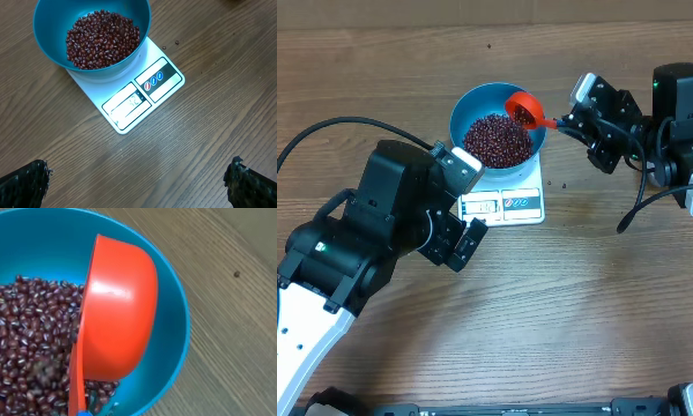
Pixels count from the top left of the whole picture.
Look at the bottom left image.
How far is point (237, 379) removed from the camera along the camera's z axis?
0.352 meters

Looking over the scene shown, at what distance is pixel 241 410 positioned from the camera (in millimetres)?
335

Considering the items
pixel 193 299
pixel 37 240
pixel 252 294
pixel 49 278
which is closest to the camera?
pixel 37 240

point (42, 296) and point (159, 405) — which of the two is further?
point (159, 405)

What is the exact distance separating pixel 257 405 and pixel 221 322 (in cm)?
8.8

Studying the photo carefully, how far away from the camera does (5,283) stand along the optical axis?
0.925 ft

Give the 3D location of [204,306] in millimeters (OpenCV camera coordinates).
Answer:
(68, -5, 392)

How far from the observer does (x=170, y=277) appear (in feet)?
0.836

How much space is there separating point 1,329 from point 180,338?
123 millimetres

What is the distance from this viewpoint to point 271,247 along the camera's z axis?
0.443 metres

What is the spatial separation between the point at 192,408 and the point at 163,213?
25.0 centimetres

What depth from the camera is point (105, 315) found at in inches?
5.24

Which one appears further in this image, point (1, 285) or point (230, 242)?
point (230, 242)

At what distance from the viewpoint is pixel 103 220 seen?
0.881 ft

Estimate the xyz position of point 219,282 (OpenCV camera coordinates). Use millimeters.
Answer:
(89, -33, 417)

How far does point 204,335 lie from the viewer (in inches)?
14.57

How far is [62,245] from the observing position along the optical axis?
0.285 metres

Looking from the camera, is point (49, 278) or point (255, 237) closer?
point (49, 278)

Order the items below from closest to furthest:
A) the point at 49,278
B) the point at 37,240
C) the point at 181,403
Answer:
the point at 37,240, the point at 49,278, the point at 181,403

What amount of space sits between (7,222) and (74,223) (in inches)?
1.96

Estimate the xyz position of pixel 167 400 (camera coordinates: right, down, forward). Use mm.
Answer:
(25, 77, 320)

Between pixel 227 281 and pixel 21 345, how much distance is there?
259 mm

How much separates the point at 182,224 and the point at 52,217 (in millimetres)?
227
